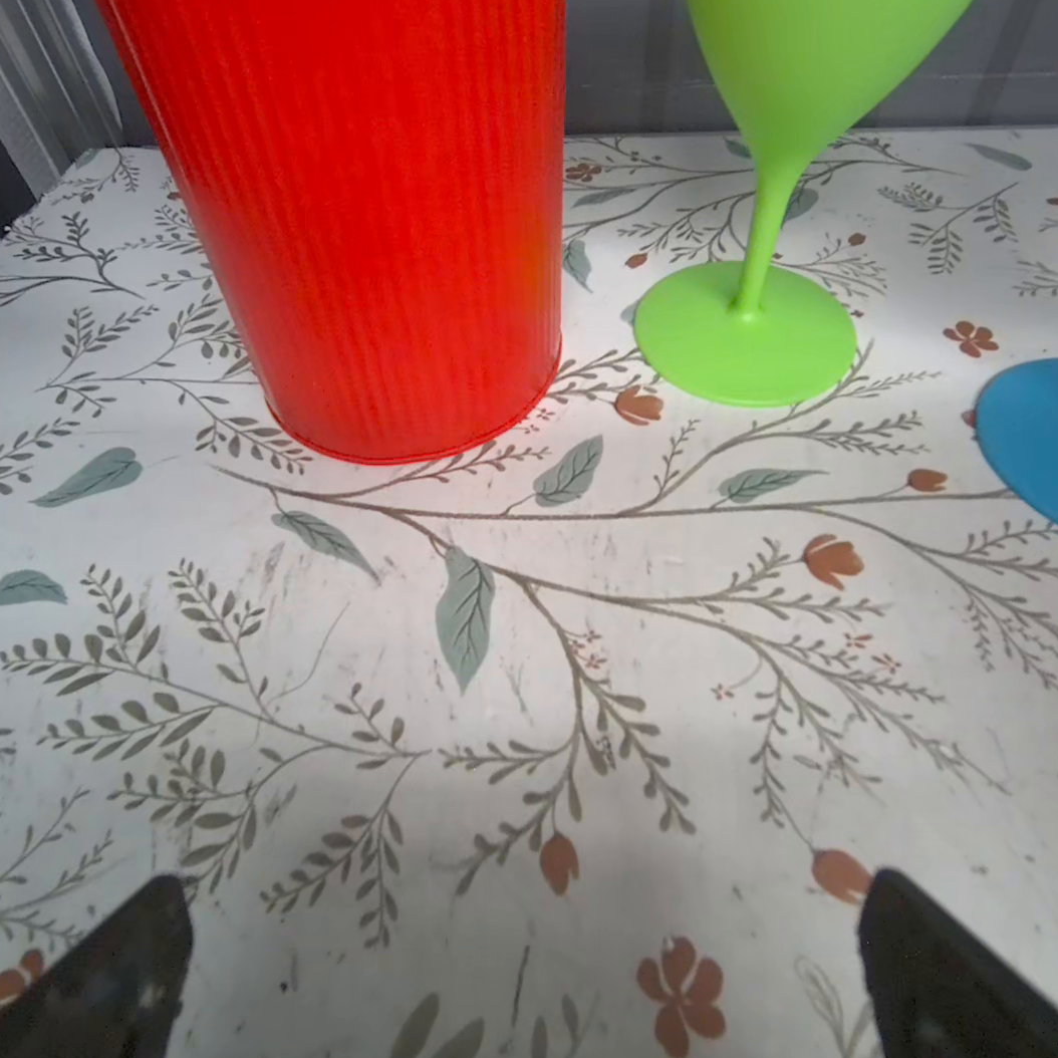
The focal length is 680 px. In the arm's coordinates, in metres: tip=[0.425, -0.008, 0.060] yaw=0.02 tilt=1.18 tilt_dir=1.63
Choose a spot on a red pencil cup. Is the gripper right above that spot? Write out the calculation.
Red pencil cup: pixel (372, 186)
Spot straight below the gripper: (534, 979)
Offset right in the image ≈ -0.028 m
Offset up in the image ≈ 0.127 m
Image right, in the arm's axes = (cos(yaw), sin(yaw)) = (cos(0.02), sin(0.02)) = (1.000, 0.020)
Image up, in the arm's axes = (-sin(yaw), cos(yaw)) = (-0.020, 1.000)
Move = offset right · image right + offset up · image up = -0.028 · (1.000, 0.020) + 0.127 · (-0.020, 1.000) = (-0.031, 0.126) m
New position = tip + move = (0.425, -0.008) + (-0.031, 0.126) = (0.394, 0.118) m
Length of the move = √((-0.031)² + 0.126²) = 0.130 m
Lined up (within 0.02 m)? 0.130 ≥ 0.02, so no
